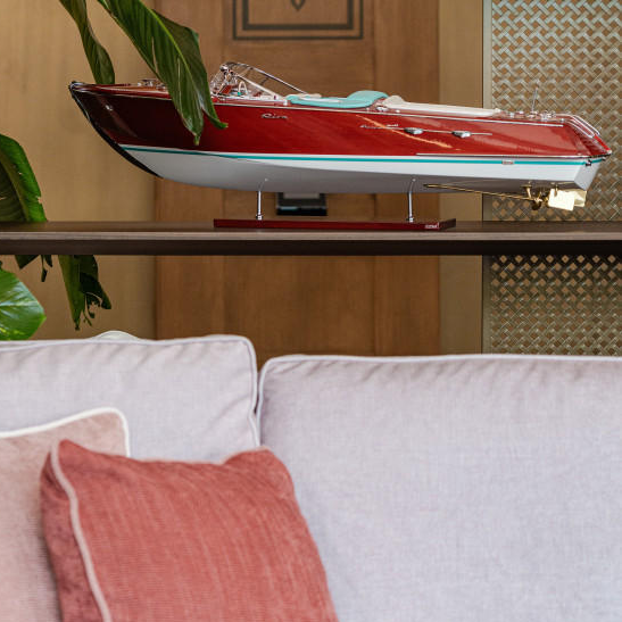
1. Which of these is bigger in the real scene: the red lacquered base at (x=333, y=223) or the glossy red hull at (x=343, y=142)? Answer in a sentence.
The bigger of the two, the red lacquered base at (x=333, y=223) or the glossy red hull at (x=343, y=142), is the glossy red hull.
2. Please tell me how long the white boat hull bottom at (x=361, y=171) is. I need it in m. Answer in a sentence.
The length of the white boat hull bottom at (x=361, y=171) is about 0.90 meters.
